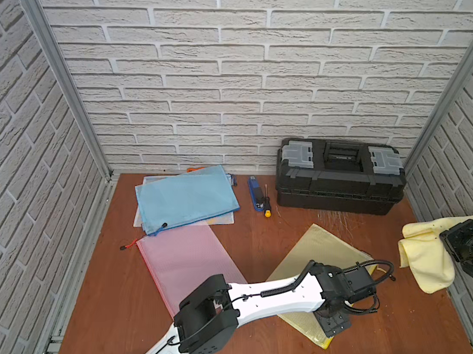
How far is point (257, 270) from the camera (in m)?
0.973
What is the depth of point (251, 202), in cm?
114.5
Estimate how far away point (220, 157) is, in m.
1.216
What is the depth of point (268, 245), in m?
1.028
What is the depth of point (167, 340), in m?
0.572
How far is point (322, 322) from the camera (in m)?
0.728
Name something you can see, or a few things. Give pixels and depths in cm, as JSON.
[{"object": "black plastic toolbox", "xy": [346, 176], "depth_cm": 99.8}]
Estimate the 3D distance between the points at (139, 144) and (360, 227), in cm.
85.6
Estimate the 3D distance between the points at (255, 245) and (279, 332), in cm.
27.9
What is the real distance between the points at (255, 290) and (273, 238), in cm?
51.6
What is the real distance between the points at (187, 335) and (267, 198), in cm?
69.0
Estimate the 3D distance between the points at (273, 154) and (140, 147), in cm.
50.4
